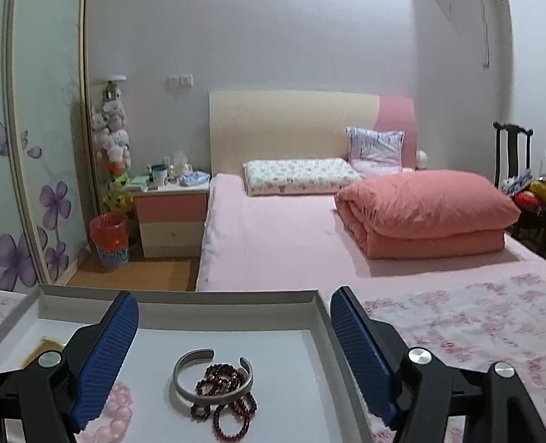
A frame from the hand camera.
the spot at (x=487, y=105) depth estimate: 220.1 centimeters
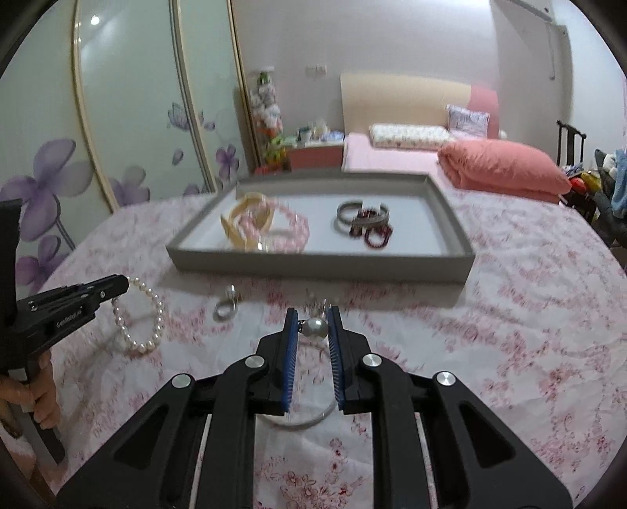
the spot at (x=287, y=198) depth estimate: 37.5 centimeters
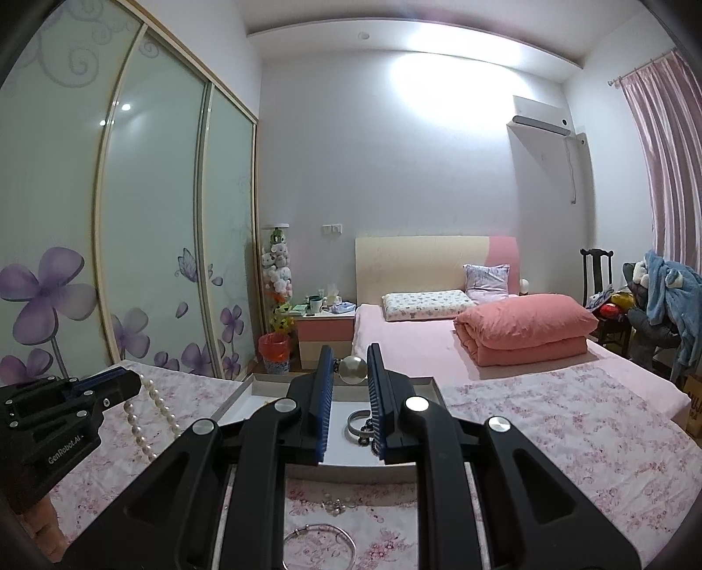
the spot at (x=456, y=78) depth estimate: 195.7 centimeters
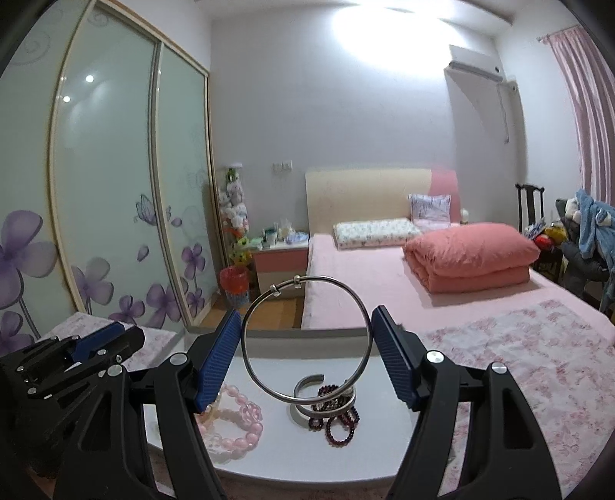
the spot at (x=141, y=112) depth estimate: 101.9 centimeters
